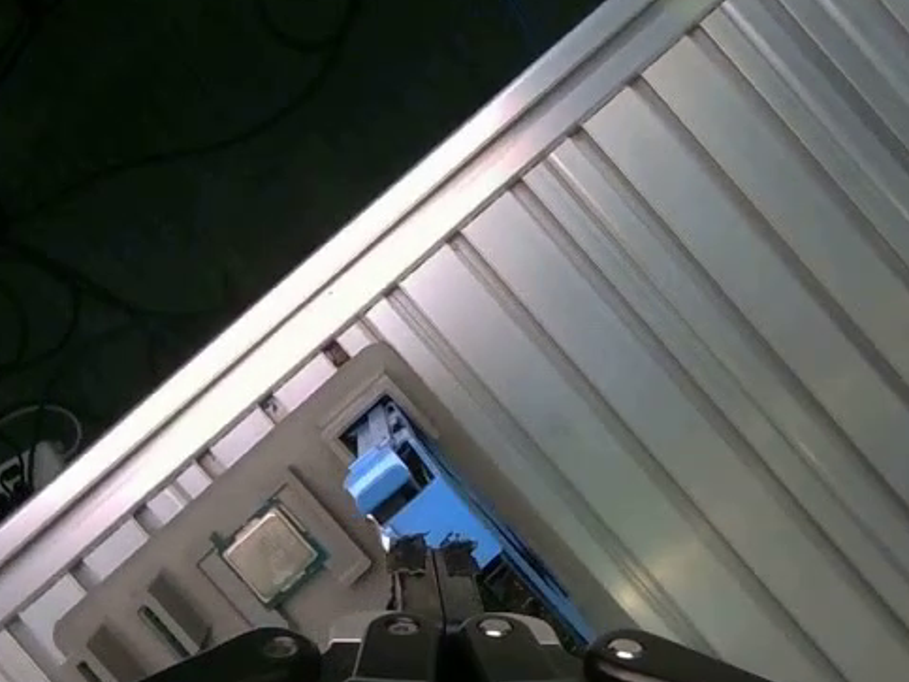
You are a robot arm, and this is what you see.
Query: depth from camera for the processor chip
I need it in cm.
Result: 33.4 centimeters, roughly.
Query: Planning a pinch grasp on the processor chip: how wide is it, in cm?
Result: I'd put it at 3.4 centimeters.
